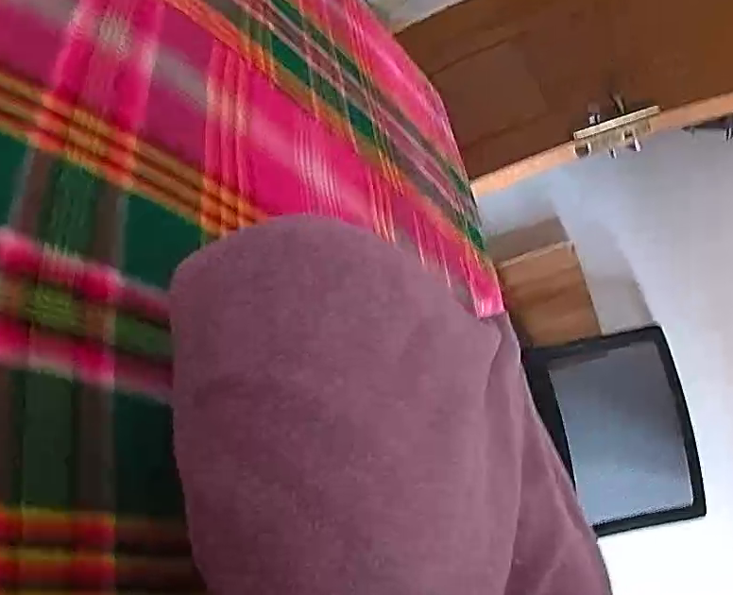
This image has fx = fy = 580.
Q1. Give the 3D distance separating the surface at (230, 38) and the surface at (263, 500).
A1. around 0.278 m

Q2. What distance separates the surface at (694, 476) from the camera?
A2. around 1.026 m

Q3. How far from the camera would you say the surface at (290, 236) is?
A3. around 0.141 m

